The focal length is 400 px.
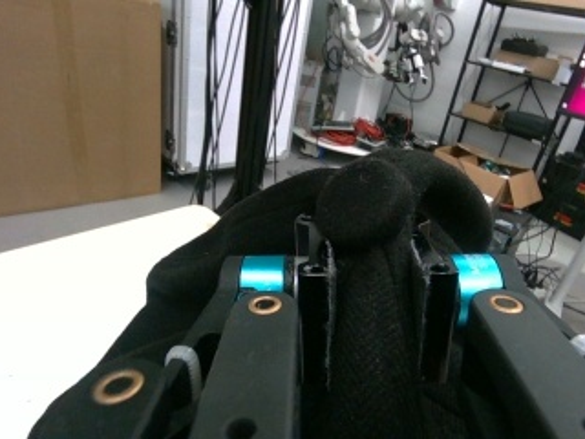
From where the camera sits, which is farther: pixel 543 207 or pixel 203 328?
pixel 543 207

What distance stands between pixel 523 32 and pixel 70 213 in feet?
9.837

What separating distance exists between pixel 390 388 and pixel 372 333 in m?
0.011

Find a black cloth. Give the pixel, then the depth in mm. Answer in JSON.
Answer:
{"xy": [370, 227], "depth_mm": 88}

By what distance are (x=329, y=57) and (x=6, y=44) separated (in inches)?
78.04

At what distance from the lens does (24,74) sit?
1.517 metres

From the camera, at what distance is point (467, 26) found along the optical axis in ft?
9.287

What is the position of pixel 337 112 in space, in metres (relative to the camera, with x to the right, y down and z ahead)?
(0.347, -0.818, 3.022)

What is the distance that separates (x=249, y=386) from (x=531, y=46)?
3.220 meters

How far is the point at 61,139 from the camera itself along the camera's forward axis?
168.2cm

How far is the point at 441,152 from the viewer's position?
2.483 metres

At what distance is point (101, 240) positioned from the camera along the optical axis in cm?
58.1

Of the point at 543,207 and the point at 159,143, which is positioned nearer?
the point at 159,143

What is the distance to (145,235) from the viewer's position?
0.609 metres

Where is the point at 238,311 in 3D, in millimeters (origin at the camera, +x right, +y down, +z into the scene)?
(-9, 16, 68)

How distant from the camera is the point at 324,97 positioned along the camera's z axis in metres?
2.957

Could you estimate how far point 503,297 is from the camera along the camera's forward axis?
0.069m
